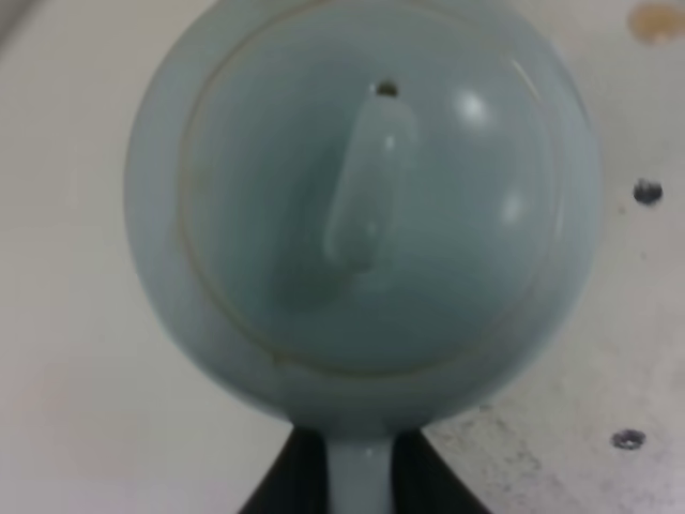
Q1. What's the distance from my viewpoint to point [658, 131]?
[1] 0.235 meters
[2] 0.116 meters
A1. 1

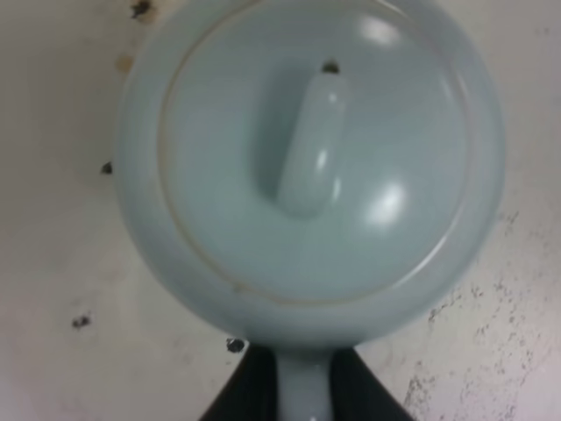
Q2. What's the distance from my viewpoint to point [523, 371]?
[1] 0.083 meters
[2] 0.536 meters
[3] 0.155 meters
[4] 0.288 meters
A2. 4

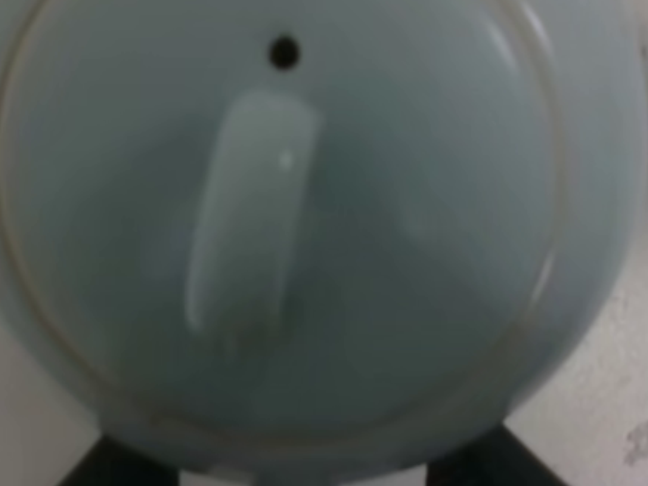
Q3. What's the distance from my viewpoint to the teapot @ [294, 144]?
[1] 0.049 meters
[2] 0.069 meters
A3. 2

